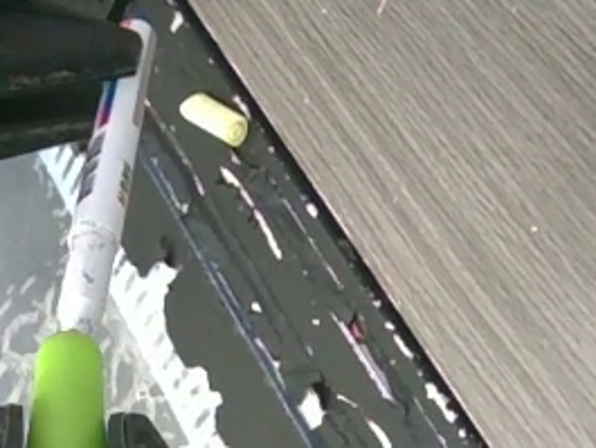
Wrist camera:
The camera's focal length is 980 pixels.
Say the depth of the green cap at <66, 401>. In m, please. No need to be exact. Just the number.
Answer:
0.13
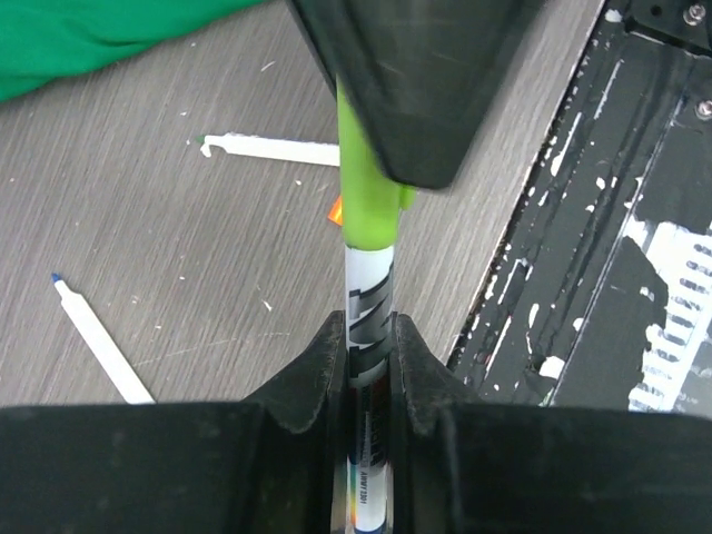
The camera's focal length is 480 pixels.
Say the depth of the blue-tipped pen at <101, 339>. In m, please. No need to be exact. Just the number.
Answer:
0.30
